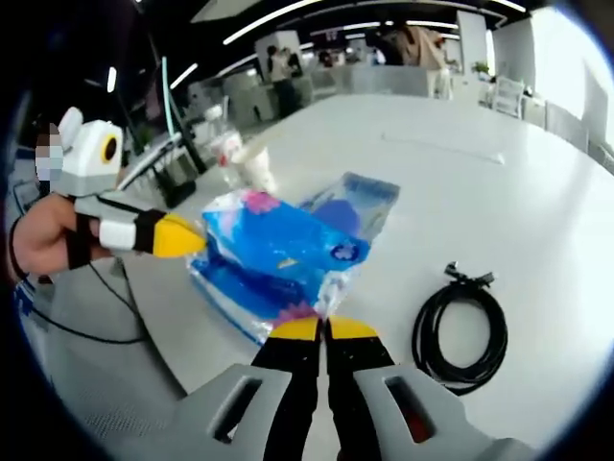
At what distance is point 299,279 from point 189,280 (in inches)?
8.46

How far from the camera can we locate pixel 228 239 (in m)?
0.16

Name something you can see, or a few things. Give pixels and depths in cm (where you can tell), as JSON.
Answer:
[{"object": "pad packet", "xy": [364, 203], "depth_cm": 26.1}, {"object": "table", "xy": [537, 202]}]

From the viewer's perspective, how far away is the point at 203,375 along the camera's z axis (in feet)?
0.48

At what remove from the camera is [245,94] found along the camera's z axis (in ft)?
11.53

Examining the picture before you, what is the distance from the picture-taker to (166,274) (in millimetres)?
265

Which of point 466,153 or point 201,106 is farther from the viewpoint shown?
point 201,106

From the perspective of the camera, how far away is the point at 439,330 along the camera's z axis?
0.458 feet

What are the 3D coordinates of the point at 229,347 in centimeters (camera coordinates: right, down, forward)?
(-8.9, 12.6, 17.0)

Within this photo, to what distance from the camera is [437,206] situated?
0.24 metres

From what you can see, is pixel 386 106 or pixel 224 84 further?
pixel 224 84

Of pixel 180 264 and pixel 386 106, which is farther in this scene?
pixel 386 106

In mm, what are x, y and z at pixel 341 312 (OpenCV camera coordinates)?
(24, 82, 179)

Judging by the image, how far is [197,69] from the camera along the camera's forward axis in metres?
2.87

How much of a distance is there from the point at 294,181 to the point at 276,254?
234 mm

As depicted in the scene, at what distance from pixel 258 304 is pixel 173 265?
24.6 centimetres

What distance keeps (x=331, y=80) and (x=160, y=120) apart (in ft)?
8.37

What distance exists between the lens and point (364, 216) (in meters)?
0.25
